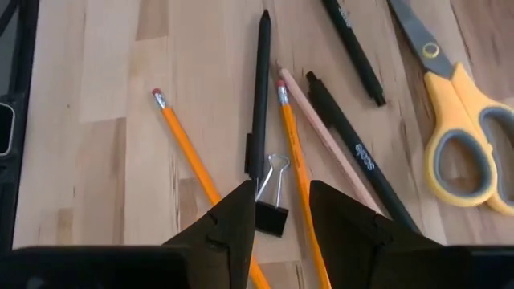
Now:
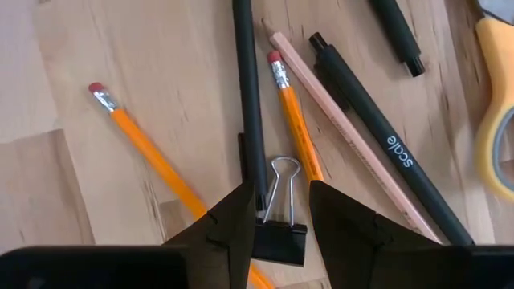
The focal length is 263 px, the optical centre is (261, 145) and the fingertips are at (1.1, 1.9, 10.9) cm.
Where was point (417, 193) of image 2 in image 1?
[378, 193]
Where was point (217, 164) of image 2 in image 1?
[229, 154]
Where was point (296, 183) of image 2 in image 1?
[285, 174]
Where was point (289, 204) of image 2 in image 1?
[277, 190]
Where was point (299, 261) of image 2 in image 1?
[279, 235]
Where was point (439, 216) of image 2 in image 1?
[395, 212]
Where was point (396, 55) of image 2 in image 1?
[367, 92]
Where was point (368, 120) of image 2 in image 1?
[343, 133]
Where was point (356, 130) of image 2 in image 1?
[335, 140]
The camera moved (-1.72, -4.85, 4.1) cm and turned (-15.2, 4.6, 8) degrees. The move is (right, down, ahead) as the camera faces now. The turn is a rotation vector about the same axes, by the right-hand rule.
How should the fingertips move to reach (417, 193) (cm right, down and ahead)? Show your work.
Same point in image 1: (378, 193)
Lens distortion: small
Corrected for the turn = (378, 193) rotated by (15.2, -4.6, -8) degrees = (354, 108)
Disparity in y = 108 − 193 = -85 px
Pixels from centre = 108 − 145 = -37 px
Depth = (focal length × move down − pixels from centre × move ahead) / disparity = (263 × (-4.85) − (-37) × 4.1) / (-85) = (-1275.55 − (-151.7)) / (-85) = -1123.85 / (-85) = 13.2 cm
Right of the camera = (x − centre x) × depth / focal length = (417 − 261) × 13.2 / 263 = 7.8 cm
Down from the camera = (y − centre y) × depth / focal length = (193 − 145) × 13.2 / 263 = 2.4 cm
From the fingertips = (right, down, depth) − fingertips = (7.8, 2.4, 13.2) − (1.1, 1.9, 10.9) = (6.7, 0.5, 2.3) cm
Would closing now pinch that exact spot? no
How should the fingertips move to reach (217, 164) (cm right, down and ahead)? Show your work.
Same point in image 1: (229, 154)
Lens distortion: small
Corrected for the turn = (229, 154) rotated by (15.2, -4.6, -8) degrees = (203, 89)
Disparity in y = 89 − 164 = -75 px
Pixels from centre = 89 − 145 = -56 px
Depth = (focal length × move down − pixels from centre × move ahead) / disparity = (263 × (-4.85) − (-56) × 4.1) / (-75) = (-1275.55 − (-229.6)) / (-75) = -1045.95 / (-75) = 13.9 cm
Right of the camera = (x − centre x) × depth / focal length = (217 − 261) × 13.9 / 263 = -2.3 cm
Down from the camera = (y − centre y) × depth / focal length = (164 − 145) × 13.9 / 263 = 1.0 cm
From the fingertips = (right, down, depth) − fingertips = (-2.3, 1.0, 13.9) − (1.1, 1.9, 10.9) = (-3.4, -0.9, 3.0) cm
Would closing now pinch that exact spot? no
